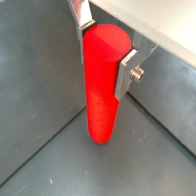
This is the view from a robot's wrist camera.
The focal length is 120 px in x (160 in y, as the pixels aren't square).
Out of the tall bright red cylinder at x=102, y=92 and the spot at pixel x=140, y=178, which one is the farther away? The spot at pixel x=140, y=178.
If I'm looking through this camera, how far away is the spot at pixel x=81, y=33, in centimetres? 13.3 centimeters.
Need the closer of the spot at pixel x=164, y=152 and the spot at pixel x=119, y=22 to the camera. The spot at pixel x=164, y=152.
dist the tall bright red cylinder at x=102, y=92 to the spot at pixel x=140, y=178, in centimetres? 16.7 centimeters.
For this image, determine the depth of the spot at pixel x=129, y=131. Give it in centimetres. 27.1 centimeters.
